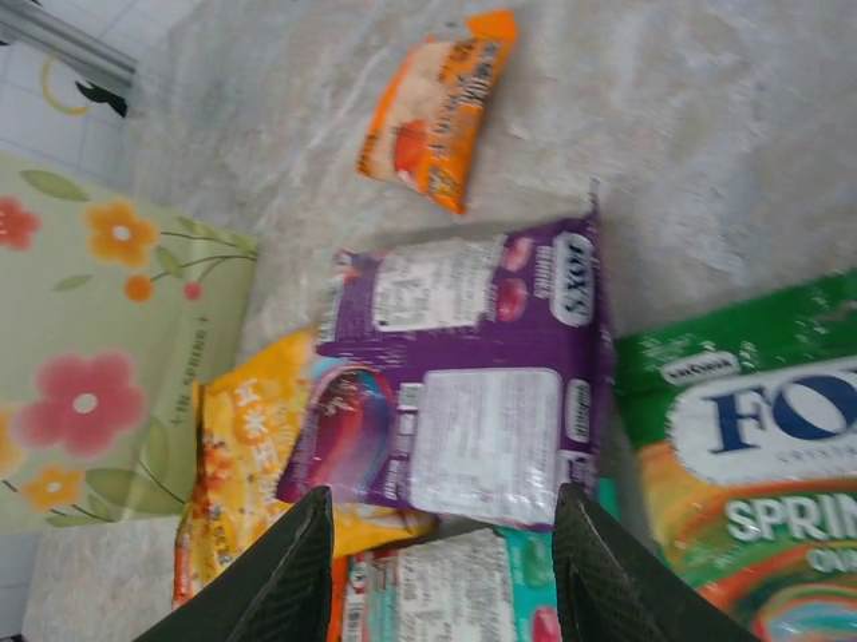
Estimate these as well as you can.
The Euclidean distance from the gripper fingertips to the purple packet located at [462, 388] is 11.4 centimeters.
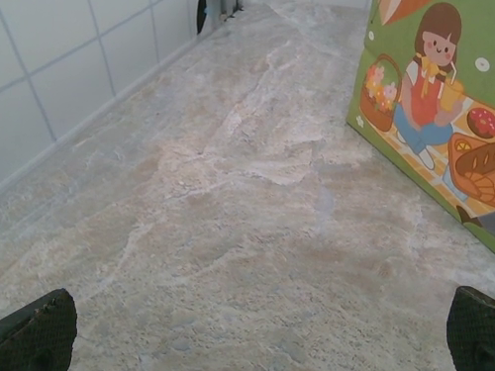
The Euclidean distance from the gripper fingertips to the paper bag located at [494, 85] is 14.0 centimeters.
